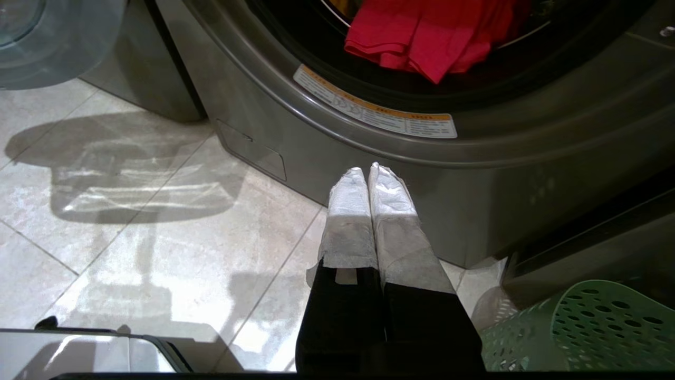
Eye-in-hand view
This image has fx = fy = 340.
**What depth would a depth sensor at the camera report for the laundry basket at (575, 332)?**
roughly 0.54 m

**Depth to the surface at (620, 151), please.**
roughly 0.33 m

**Camera-to-surface at (521, 157) range?**
roughly 0.39 m

**Which is nearer to us in this shot, the surface at (574, 89) or the surface at (425, 115)?**
the surface at (574, 89)

**Distance from camera: which is greater, the surface at (96, 207) or the surface at (244, 351)?**
the surface at (96, 207)

